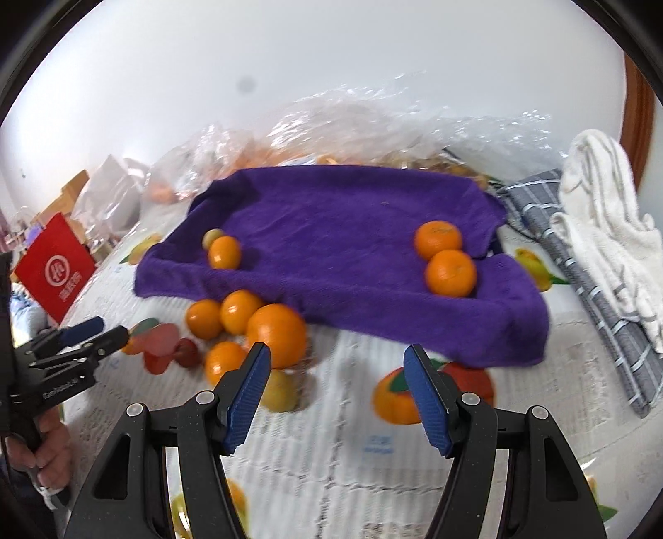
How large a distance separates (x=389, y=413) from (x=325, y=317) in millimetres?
80

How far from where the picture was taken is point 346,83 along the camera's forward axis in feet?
1.043

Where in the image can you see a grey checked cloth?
(580,265)

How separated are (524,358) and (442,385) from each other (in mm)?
116

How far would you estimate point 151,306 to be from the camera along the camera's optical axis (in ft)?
0.708

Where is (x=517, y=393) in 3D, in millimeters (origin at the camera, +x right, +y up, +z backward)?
(125, -76, -131)

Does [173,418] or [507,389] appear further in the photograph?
[507,389]

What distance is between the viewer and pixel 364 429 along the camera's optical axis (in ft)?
0.441

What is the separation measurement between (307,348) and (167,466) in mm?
141

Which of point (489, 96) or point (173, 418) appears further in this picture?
point (489, 96)

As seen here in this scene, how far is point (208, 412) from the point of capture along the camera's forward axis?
6.6 cm

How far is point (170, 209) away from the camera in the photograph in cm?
36.4

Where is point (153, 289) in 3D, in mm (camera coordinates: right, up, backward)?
(-194, -8, -222)

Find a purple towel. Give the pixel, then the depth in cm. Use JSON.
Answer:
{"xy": [352, 232], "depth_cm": 25.6}

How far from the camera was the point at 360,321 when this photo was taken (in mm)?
173

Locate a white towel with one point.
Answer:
(609, 216)

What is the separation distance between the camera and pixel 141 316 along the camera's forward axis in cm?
20.8

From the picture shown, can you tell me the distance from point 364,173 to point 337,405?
26.6cm

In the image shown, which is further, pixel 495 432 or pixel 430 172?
pixel 430 172

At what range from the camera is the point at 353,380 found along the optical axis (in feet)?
0.517
